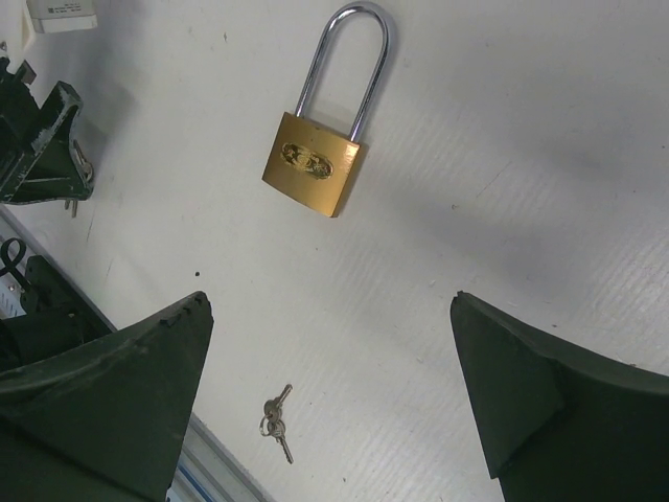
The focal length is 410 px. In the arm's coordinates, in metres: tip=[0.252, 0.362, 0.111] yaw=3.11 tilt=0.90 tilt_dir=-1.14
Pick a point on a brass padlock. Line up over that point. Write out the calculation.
Brass padlock: pixel (312, 162)
Where the gripper would land: (413, 270)
Offset right in the image ≈ -0.057 m
Offset up in the image ≈ 0.061 m
Image right, in the arm's axes = (cos(yaw), sin(yaw)) = (cos(3.11), sin(3.11)) = (-1.000, 0.032)
Image up, in the arm's axes = (-sin(yaw), cos(yaw)) = (-0.032, -1.000)
Move = offset right · image right + offset up · image up = -0.057 · (-1.000, 0.032) + 0.061 · (-0.032, -1.000) = (0.055, -0.063) m
New position = tip + move = (0.252, 0.362) + (0.055, -0.063) = (0.307, 0.299) m
Length of the move = √(0.055² + (-0.063)²) = 0.084 m
Lined up before the move (within 0.02 m)? 0.084 ≥ 0.02, so no
